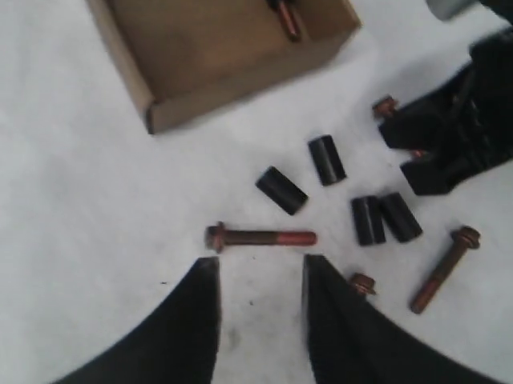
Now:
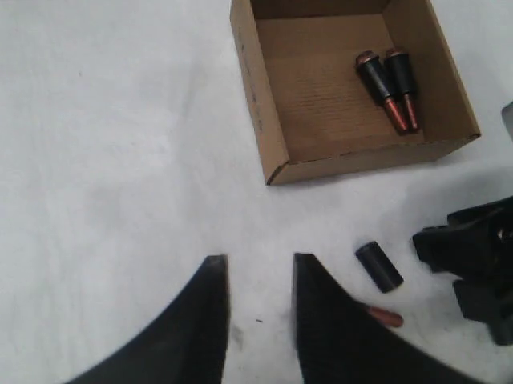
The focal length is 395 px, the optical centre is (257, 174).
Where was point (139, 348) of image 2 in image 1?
on the gripper
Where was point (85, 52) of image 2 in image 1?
out of view
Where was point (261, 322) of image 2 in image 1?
hidden
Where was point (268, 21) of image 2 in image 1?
out of view
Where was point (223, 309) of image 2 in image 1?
on the gripper
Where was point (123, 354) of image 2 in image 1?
on the gripper
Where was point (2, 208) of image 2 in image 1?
out of view
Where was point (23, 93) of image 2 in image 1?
out of view
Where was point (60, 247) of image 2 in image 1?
out of view
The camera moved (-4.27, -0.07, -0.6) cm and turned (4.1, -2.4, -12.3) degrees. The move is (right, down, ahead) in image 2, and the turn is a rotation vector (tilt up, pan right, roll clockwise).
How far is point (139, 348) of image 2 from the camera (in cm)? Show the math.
Match in image 1: it moves with the camera, so can't triangulate
Depth ≈ 7.2 cm
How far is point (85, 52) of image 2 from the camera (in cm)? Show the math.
Match in image 1: out of view, so can't triangulate
Depth ≈ 29.7 cm
